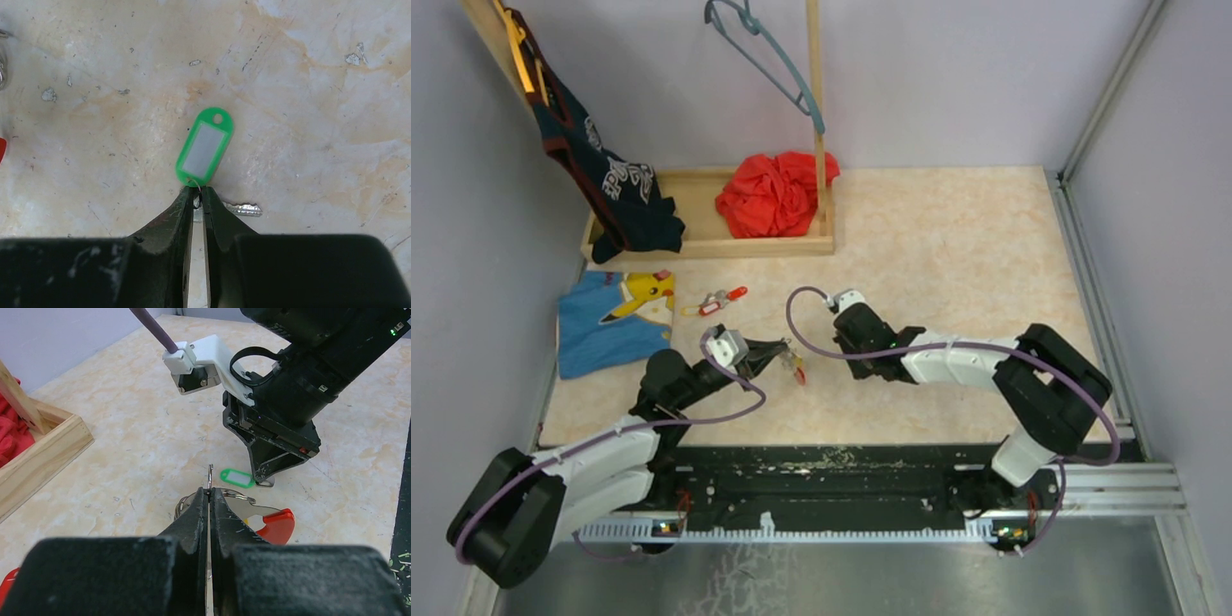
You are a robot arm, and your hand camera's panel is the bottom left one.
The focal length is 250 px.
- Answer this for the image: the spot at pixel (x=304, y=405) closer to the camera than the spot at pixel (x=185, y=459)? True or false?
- true
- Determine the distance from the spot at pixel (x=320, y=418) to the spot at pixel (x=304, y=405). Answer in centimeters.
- 20.9 cm
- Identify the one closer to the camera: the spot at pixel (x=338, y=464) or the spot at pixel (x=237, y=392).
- the spot at pixel (x=237, y=392)
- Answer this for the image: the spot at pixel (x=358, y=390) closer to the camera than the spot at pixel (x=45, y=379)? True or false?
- true
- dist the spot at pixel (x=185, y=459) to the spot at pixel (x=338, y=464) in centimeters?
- 20.9 cm
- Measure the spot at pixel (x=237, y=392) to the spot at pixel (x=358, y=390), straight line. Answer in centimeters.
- 33.4 cm
